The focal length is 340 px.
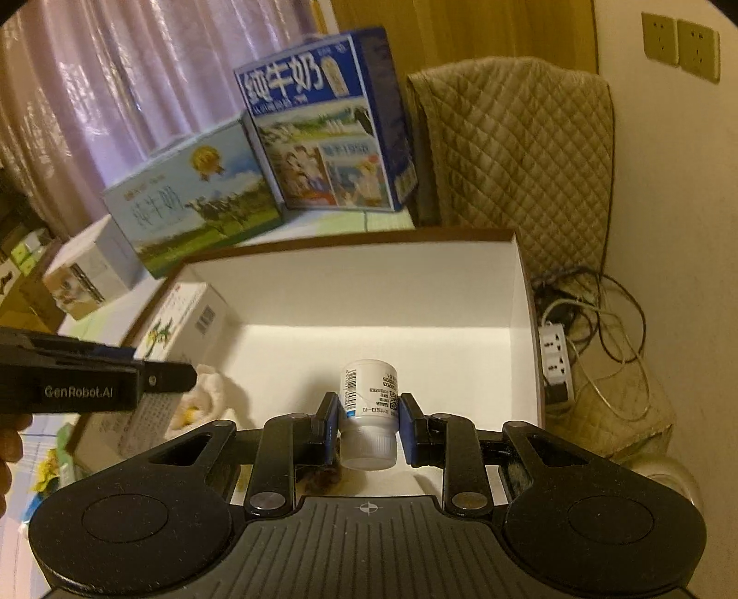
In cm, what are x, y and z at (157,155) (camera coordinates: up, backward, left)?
(26.6, -44.0, 34.3)

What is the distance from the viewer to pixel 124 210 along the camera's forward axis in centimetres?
44.9

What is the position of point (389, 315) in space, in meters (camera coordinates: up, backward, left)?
(0.004, -0.341, -0.021)

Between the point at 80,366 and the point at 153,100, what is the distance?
1519 mm

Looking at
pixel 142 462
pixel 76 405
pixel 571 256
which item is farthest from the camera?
pixel 571 256

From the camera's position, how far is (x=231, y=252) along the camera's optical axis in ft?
1.060

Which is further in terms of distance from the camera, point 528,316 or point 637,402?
point 637,402

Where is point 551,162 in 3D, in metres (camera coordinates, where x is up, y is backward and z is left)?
(0.296, -0.540, -0.347)

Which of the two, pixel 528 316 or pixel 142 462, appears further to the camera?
pixel 528 316

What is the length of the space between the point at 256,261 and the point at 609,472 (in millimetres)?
324

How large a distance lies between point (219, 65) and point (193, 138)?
0.995 meters

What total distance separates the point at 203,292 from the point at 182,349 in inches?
1.57

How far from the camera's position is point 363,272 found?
0.996 ft

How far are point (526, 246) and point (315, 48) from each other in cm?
54.4

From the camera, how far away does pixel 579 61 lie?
17.19 inches

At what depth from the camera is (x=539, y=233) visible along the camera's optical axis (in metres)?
0.637

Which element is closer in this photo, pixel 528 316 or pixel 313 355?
pixel 528 316

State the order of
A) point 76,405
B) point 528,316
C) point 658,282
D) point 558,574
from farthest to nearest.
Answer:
point 658,282 > point 528,316 > point 76,405 > point 558,574

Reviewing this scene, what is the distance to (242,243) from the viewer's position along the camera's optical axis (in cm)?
55.9

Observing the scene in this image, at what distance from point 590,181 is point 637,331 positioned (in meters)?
0.334

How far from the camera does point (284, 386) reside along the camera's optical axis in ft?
1.114

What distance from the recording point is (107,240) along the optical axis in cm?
51.4

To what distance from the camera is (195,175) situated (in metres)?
0.453
